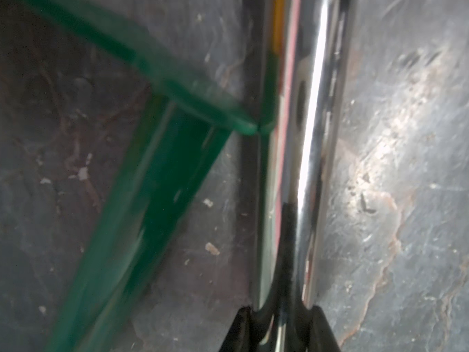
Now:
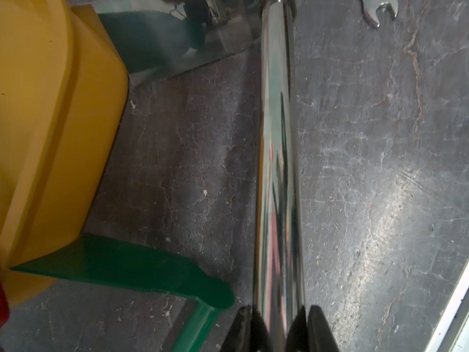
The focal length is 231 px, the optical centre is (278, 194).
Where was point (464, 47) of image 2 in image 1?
out of view
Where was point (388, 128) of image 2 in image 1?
out of view
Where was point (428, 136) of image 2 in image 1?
out of view
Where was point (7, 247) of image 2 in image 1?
out of view
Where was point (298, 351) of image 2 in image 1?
on the gripper
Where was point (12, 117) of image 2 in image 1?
out of view
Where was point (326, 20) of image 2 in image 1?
out of view
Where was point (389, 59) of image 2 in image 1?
out of view
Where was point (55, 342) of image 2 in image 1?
out of view
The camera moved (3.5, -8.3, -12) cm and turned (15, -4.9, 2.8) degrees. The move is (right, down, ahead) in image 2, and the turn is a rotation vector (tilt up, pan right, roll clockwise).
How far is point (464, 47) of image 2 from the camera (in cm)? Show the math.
Match in image 1: out of view, so can't triangulate
Depth ≈ 17.4 cm
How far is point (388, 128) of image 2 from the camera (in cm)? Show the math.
Match in image 1: out of view, so can't triangulate
Depth ≈ 18.3 cm
